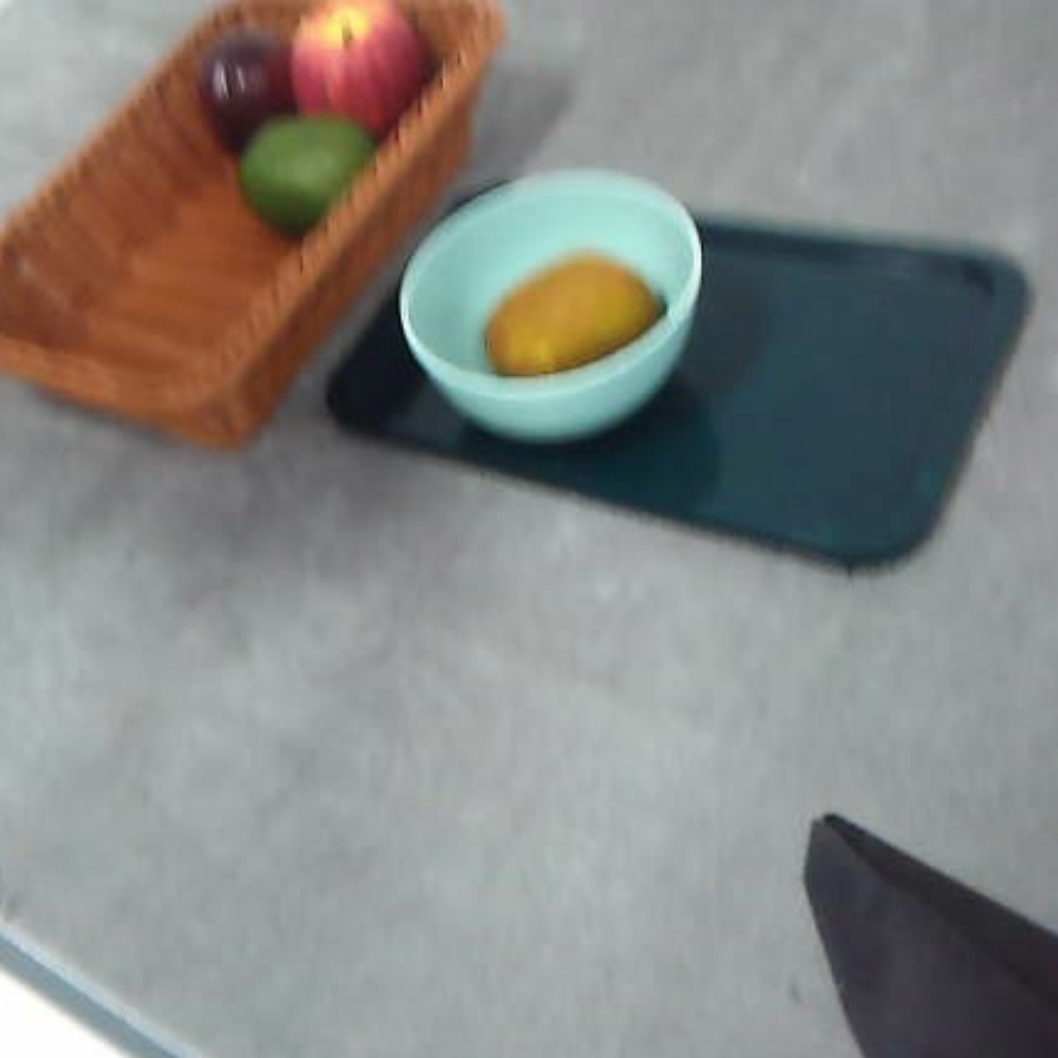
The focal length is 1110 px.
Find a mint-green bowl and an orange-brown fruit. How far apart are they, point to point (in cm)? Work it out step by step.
Mint-green bowl: pixel (540, 397), depth ≈ 41.8 cm
Orange-brown fruit: pixel (574, 318), depth ≈ 44.6 cm
Gap across the image ≈ 4.0 cm
Depth gap = 44.6 - 41.8 = 2.8 cm
Total distance = √(gap across the image² + depth gap²) = √(4.0² + 2.8²) = 4.9 cm
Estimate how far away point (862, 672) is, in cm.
37.5
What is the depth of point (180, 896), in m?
0.395
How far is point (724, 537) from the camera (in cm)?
42.1
